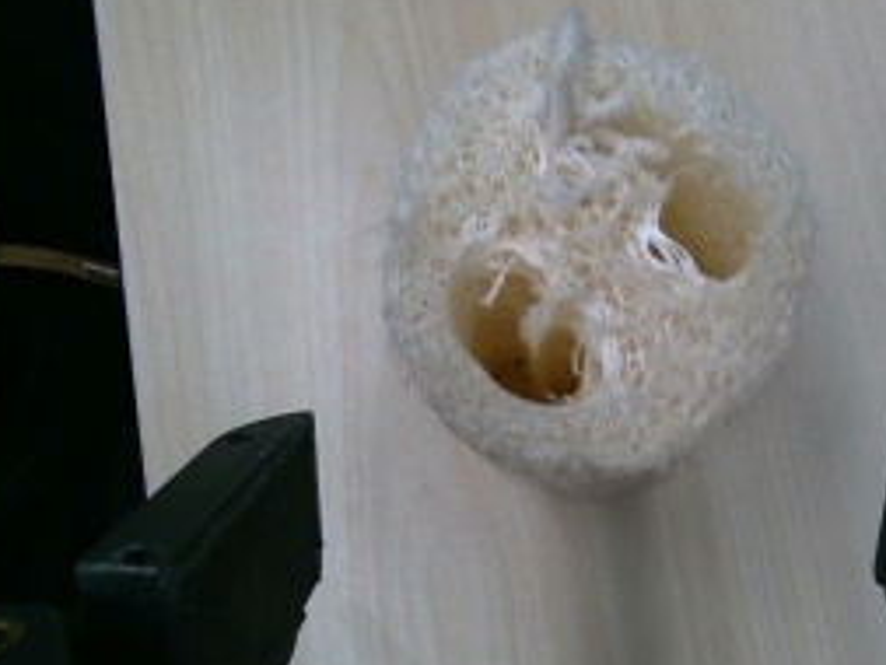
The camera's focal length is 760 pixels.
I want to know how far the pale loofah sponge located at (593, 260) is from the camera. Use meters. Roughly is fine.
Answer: approximately 0.10 meters
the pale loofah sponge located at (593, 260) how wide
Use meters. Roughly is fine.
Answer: approximately 0.06 meters
